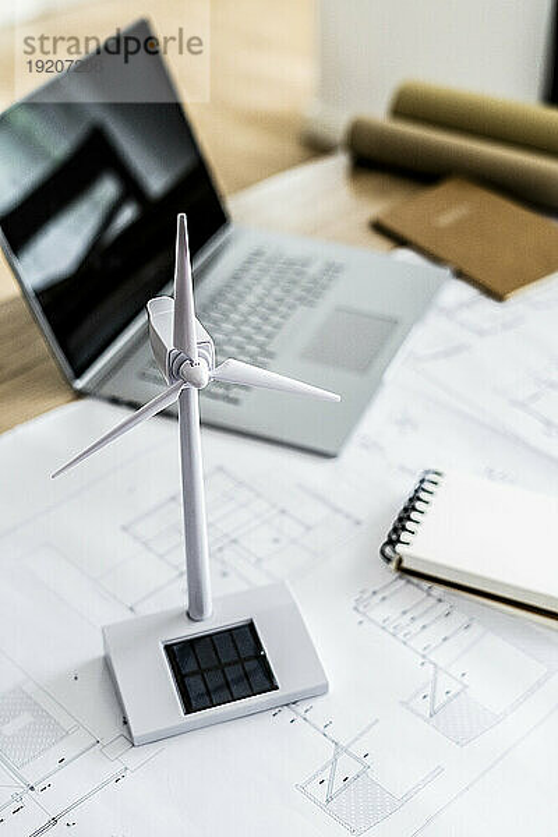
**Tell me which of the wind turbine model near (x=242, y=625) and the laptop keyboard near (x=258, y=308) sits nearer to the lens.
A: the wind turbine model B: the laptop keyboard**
A

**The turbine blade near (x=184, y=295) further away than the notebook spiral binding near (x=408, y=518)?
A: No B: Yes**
A

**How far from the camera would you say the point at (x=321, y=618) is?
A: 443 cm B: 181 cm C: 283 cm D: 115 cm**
D

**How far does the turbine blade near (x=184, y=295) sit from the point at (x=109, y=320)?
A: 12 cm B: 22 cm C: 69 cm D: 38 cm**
D

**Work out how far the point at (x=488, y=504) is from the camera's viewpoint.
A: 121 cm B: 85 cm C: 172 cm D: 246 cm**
A

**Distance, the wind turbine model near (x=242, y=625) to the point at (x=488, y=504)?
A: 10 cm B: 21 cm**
B

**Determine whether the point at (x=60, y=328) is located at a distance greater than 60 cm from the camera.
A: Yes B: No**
A

